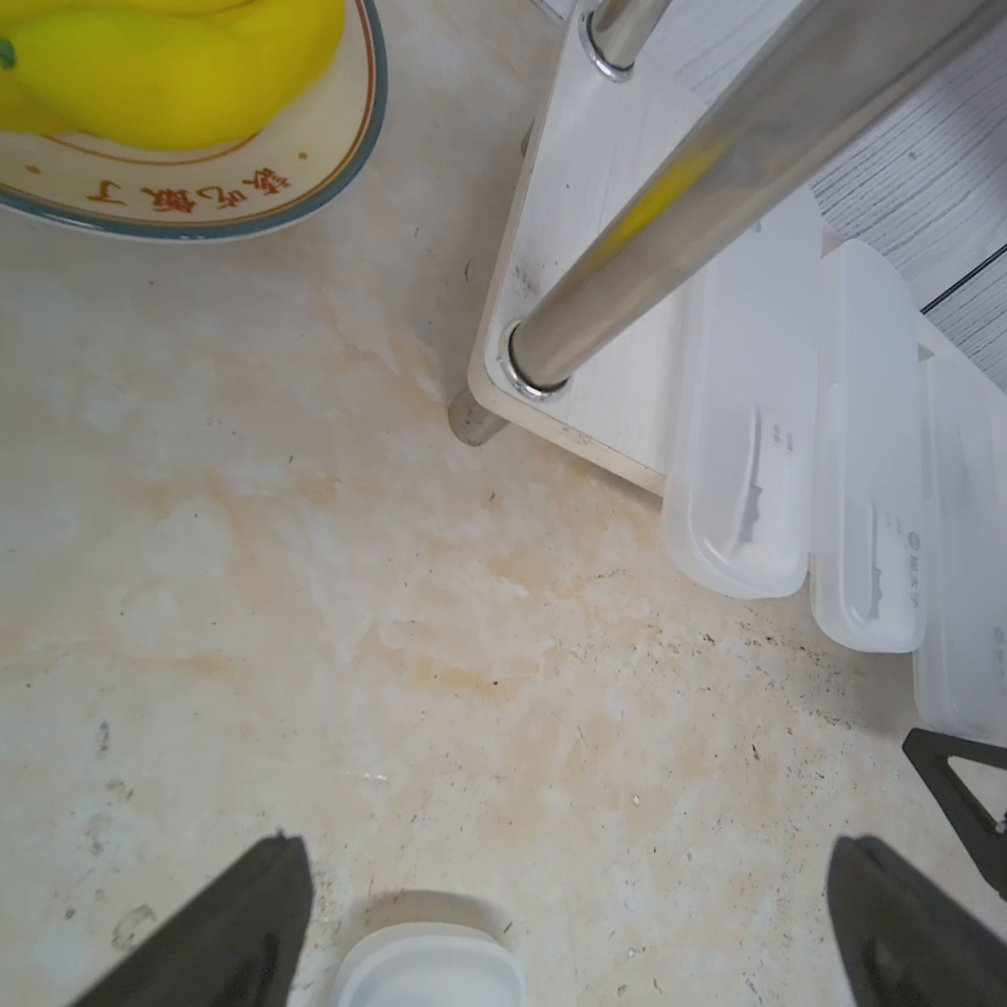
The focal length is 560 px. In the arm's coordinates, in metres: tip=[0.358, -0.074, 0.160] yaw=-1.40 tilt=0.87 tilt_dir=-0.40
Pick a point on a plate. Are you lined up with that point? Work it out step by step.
Plate: at (233, 190)
Where the gripper would land, going straight down: (348, 753)
Offset right in the picture: about -0.061 m
Offset up in the picture: about 0.196 m
Picture right, in the arm's axes = (cos(yaw), sin(yaw)) = (cos(-1.40), sin(-1.40)) = (0.170, -0.985)
Picture up, in the arm's axes = (-sin(yaw), cos(yaw)) = (0.985, 0.170)
Move = offset right * picture right + offset up * picture up = -0.061 * (0.170, -0.985) + 0.196 * (0.985, 0.170) = (0.183, 0.093) m
Target = tip + move = (0.358, -0.074) + (0.183, 0.093) = (0.541, 0.019) m
Length of the move = sqrt(0.183^2 + 0.093^2) = 0.205 m
Lined up (within 0.02 m)? 0.205 >= 0.02, so no
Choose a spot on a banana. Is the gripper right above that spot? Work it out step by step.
Banana: at (160, 81)
Where the gripper would land, going straight down: (348, 753)
Offset right in the picture: about -0.080 m
Offset up in the picture: about 0.187 m
Picture right, in the arm's axes = (cos(yaw), sin(yaw)) = (cos(-1.40), sin(-1.40)) = (0.170, -0.985)
Picture up, in the arm's axes = (-sin(yaw), cos(yaw)) = (0.985, 0.170)
Move = offset right * picture right + offset up * picture up = -0.080 * (0.170, -0.985) + 0.187 * (0.985, 0.170) = (0.171, 0.111) m
Target = tip + move = (0.358, -0.074) + (0.171, 0.111) = (0.529, 0.037) m
Length of the move = sqrt(0.171^2 + 0.111^2) = 0.204 m
Lined up (within 0.02 m)? 0.204 >= 0.02, so no
